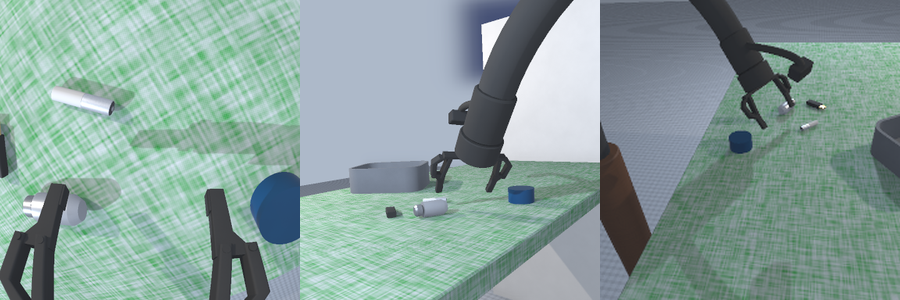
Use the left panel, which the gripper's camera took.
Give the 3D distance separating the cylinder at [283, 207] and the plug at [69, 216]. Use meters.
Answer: 0.149
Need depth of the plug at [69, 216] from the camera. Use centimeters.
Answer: 15.3
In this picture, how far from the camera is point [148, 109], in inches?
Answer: 5.8
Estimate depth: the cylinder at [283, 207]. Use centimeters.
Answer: 12.8
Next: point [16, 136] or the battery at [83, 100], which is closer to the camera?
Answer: battery at [83, 100]
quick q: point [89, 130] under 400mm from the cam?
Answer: Yes
